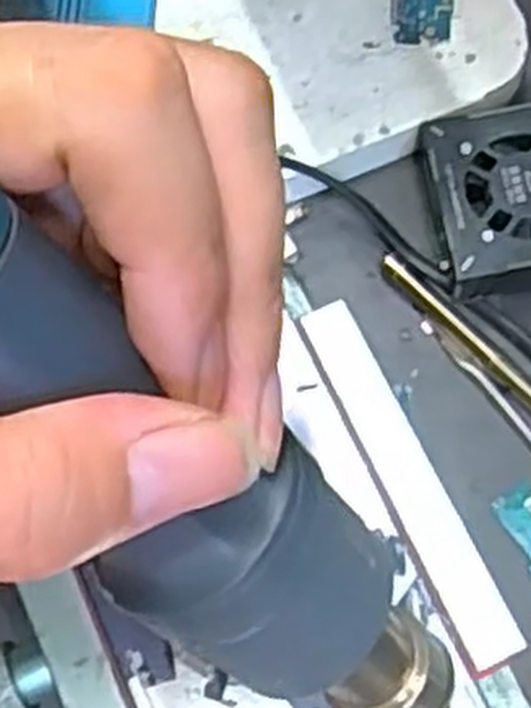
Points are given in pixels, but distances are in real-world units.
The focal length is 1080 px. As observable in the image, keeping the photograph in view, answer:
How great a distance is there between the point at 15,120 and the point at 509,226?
0.224 m

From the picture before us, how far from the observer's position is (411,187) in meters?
0.373

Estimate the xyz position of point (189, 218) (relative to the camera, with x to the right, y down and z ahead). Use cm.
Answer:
(-1.1, -1.9, 15.0)

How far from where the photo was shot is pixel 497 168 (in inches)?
13.51

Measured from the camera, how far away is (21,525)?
0.460 feet

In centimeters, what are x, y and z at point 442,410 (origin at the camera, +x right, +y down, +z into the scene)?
(5.8, 1.8, 35.5)

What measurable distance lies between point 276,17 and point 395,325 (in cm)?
11.3

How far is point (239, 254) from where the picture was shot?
0.535 feet

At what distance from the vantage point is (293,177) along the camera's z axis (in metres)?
0.362

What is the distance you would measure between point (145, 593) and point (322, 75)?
0.226 m

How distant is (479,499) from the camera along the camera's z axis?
1.137ft

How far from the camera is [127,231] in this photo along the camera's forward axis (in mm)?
149

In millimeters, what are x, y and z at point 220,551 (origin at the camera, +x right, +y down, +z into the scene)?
(-7, 31, 177)

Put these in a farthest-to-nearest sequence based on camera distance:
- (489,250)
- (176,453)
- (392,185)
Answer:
(392,185) > (489,250) > (176,453)

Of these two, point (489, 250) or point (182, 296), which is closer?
point (182, 296)

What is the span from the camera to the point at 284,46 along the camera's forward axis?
36.2 centimetres

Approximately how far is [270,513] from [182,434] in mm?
34

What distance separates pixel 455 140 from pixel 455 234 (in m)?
0.032

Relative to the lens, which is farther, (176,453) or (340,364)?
(340,364)

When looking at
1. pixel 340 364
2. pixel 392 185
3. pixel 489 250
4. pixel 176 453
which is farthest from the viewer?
pixel 392 185

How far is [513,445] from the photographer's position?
1.147ft

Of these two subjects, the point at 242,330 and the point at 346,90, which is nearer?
the point at 242,330

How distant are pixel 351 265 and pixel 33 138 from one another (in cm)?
23.3
